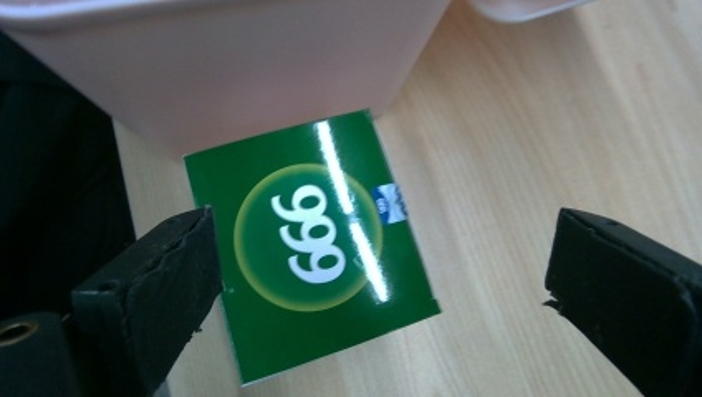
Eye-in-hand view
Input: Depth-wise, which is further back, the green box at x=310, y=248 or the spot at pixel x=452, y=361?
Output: the spot at pixel x=452, y=361
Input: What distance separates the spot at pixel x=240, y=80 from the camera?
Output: roughly 14.7 cm
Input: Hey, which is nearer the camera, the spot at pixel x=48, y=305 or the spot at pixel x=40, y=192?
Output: the spot at pixel x=40, y=192
